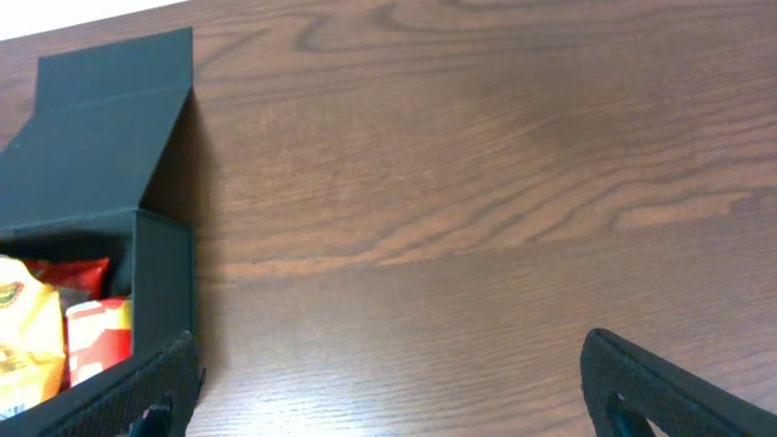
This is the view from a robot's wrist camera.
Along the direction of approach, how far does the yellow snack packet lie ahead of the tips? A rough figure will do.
19 cm
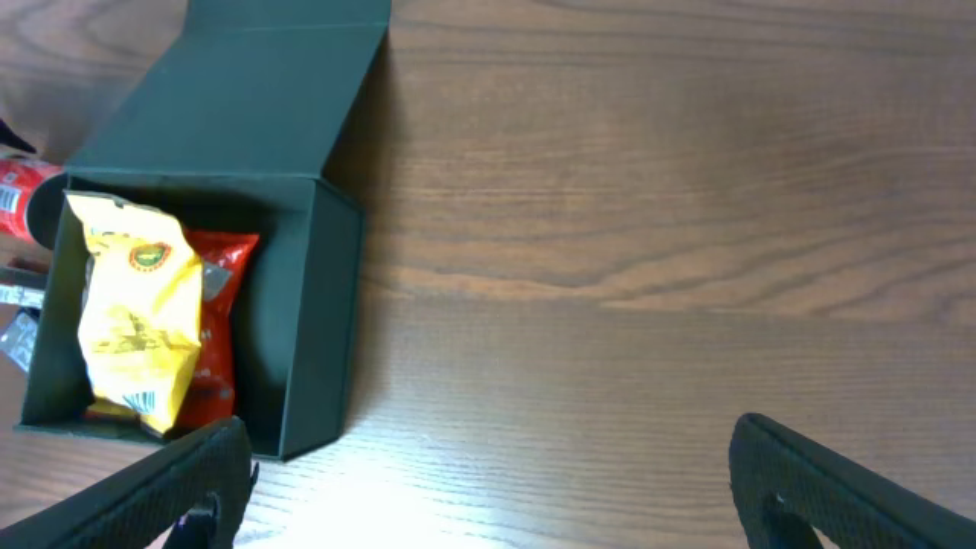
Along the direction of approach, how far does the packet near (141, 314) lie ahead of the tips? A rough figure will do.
22 cm
